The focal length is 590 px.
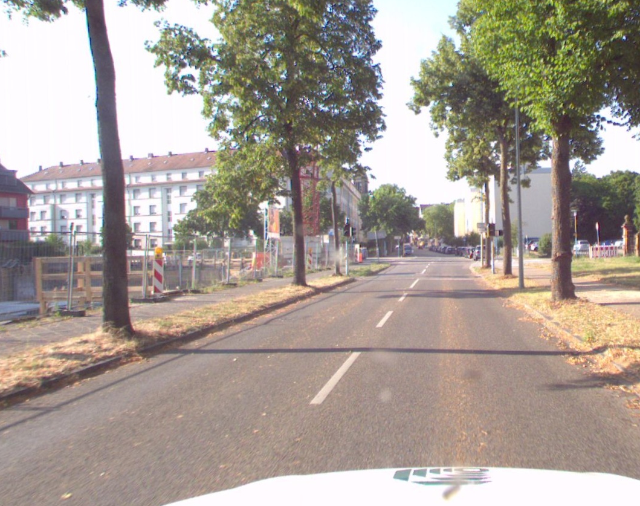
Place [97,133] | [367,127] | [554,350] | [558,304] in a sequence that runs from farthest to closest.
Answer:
1. [367,127]
2. [558,304]
3. [97,133]
4. [554,350]

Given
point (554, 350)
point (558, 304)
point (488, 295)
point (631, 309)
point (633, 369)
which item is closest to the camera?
point (633, 369)

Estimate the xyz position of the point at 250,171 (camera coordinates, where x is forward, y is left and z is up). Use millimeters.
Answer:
(21761, 2249, 2859)

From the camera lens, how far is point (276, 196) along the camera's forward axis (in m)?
21.8

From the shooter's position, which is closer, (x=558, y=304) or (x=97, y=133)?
(x=97, y=133)

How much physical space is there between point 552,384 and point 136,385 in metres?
4.95

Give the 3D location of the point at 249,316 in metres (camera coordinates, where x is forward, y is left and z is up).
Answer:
(15.13, 1.57, -1.55)

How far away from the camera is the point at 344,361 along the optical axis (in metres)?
8.23

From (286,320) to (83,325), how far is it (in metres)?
4.07

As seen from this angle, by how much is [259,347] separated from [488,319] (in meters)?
5.15

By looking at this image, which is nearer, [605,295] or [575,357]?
[575,357]

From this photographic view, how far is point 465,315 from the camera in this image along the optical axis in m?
13.2

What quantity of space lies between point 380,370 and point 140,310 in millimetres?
9731

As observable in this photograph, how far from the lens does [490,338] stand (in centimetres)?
980

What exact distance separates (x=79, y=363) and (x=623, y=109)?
14.9 meters

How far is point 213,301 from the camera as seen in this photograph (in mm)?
18198

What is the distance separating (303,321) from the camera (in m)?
13.5

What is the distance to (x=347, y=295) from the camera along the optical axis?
20591 millimetres

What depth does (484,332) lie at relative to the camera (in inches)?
415

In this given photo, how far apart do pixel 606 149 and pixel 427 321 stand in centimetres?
1746

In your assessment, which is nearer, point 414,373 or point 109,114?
point 414,373

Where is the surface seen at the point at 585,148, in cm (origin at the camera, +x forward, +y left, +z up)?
(2375, -1162, 450)

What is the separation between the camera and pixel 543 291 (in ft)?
58.6
